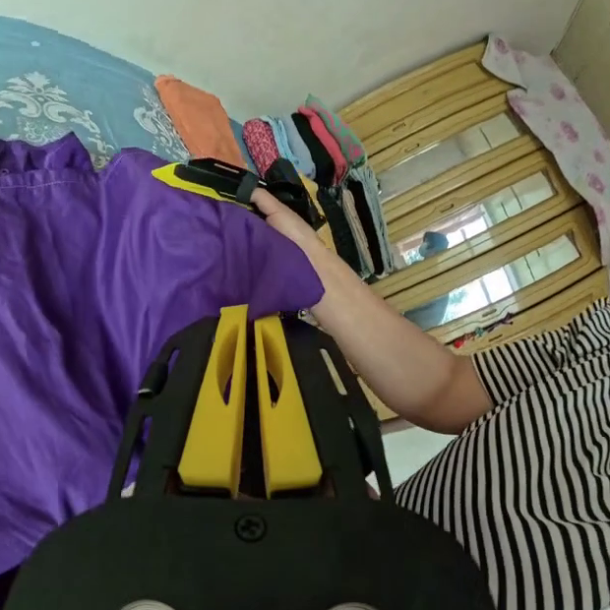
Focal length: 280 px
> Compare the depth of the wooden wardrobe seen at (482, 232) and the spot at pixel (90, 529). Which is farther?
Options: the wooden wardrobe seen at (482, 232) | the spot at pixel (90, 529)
the wooden wardrobe seen at (482, 232)
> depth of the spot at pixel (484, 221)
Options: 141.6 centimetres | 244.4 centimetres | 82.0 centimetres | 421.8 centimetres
141.6 centimetres
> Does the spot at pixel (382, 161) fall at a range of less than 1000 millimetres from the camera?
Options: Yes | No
No
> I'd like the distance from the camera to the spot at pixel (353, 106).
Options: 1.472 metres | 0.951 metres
1.472 metres
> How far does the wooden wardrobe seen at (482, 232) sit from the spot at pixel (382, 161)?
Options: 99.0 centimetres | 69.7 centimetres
69.7 centimetres
